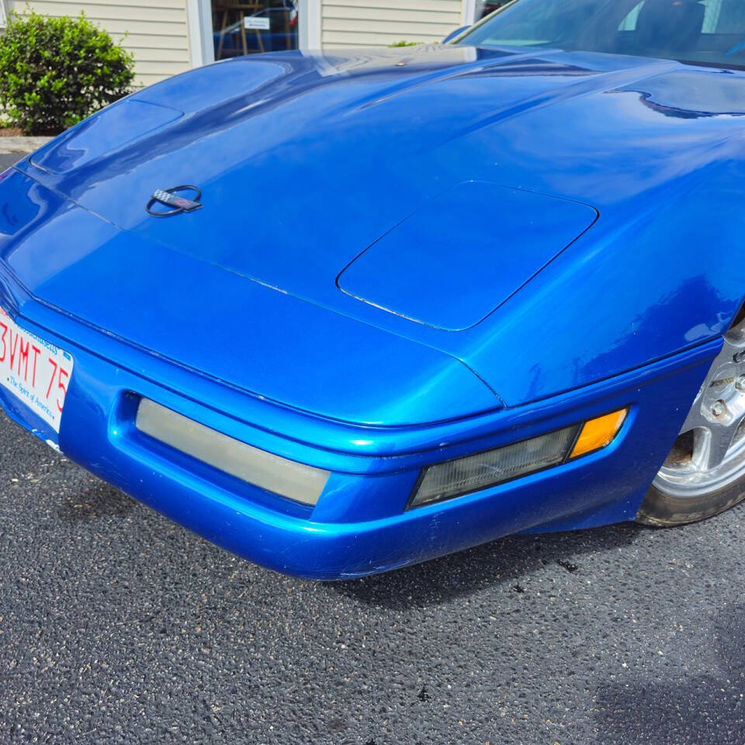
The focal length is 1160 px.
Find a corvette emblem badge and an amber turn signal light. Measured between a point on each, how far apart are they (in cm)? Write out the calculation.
Corvette emblem badge: pixel (174, 201), depth ≈ 233.5 cm
Amber turn signal light: pixel (598, 433), depth ≈ 209.5 cm
Offset in the image plane ≈ 92.4 cm
Depth offset = 233.5 − 209.5 = 24.0 cm
Distance = √(offset in the image plane² + depth offset²) = √(92.4² + 24.0²) = 95.5 cm
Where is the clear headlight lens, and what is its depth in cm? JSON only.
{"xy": [514, 460], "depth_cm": 202.9}
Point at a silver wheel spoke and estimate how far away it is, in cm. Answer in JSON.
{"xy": [711, 446], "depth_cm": 248.5}
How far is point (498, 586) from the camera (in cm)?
241.3
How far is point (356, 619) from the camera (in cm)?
231.7
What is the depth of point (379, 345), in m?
2.003
